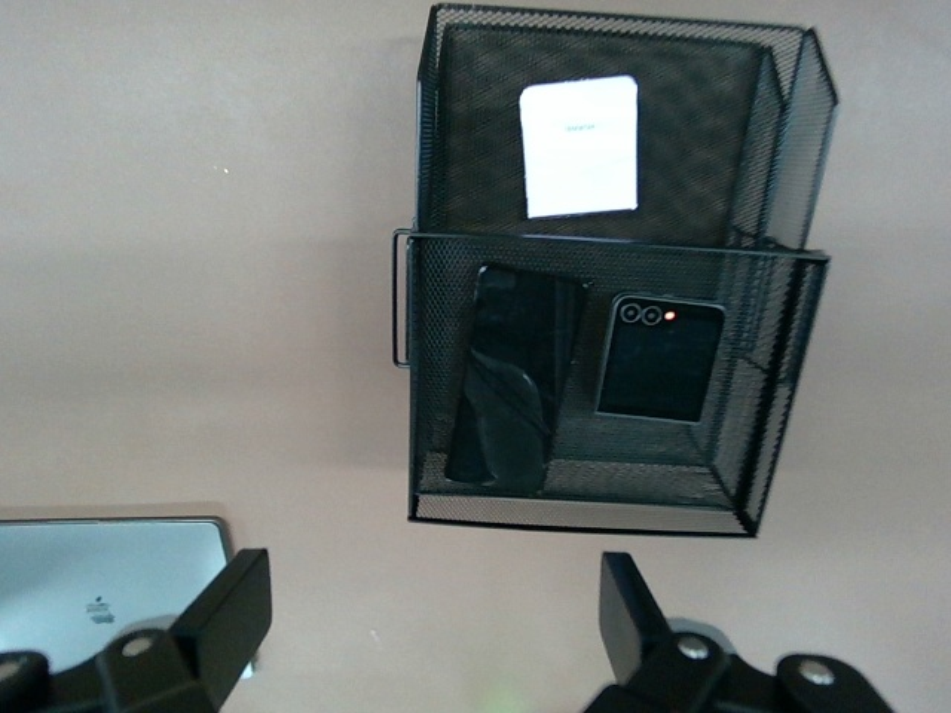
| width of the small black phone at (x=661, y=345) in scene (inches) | 3 |
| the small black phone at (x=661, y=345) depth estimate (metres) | 0.37 |
